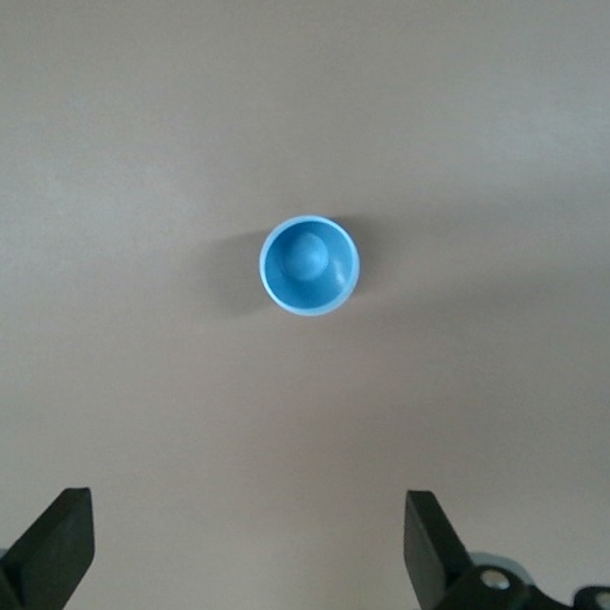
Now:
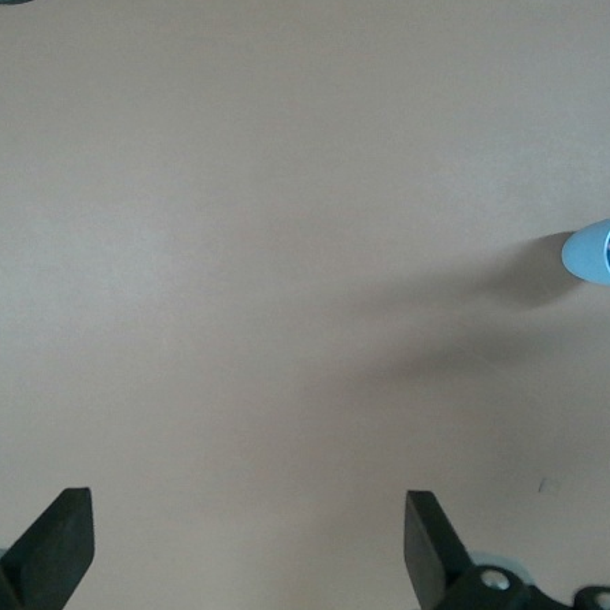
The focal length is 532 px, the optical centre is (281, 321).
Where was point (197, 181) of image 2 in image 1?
[246, 138]
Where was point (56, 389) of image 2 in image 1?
[75, 381]
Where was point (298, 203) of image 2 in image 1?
[367, 169]
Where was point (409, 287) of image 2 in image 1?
[491, 274]
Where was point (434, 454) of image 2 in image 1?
[503, 462]
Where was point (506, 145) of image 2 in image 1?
out of view
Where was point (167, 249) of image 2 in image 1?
[208, 221]
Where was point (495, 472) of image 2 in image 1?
[569, 482]
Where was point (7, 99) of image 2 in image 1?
[10, 25]
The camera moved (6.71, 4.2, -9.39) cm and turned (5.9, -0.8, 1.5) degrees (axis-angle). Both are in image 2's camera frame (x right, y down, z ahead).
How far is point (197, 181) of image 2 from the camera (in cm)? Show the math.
In image 1: (246, 138)
Lens distortion: small
With the camera's turn undone = (246, 138) rotated by (-5.9, 0.8, -1.5) degrees = (250, 198)
Shift in x = 250 − 197 = 53 px
Pixels from centre = 250 − 281 = -31 px
Depth = (focal length × move right − pixels from centre × move ahead) / shift = (532 × 6.71 − (-31) × (-9.39)) / 53 = (3569.72 − 291.09) / 53 = 3278.63 / 53 = 61.9 cm
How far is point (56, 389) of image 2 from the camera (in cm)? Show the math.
In image 1: (75, 381)
Lens distortion: small
With the camera's turn undone = (75, 381) rotated by (-5.9, 0.8, -1.5) degrees = (82, 442)
Shift in y = 442 − 389 = 53 px
Pixels from centre = 442 − 321 = 121 px
Depth = (focal length × move down − pixels from centre × move ahead) / shift = (532 × 4.2 − 121 × (-9.39)) / 53 = (2234.4 − (-1136.19)) / 53 = 3370.59 / 53 = 63.6 cm
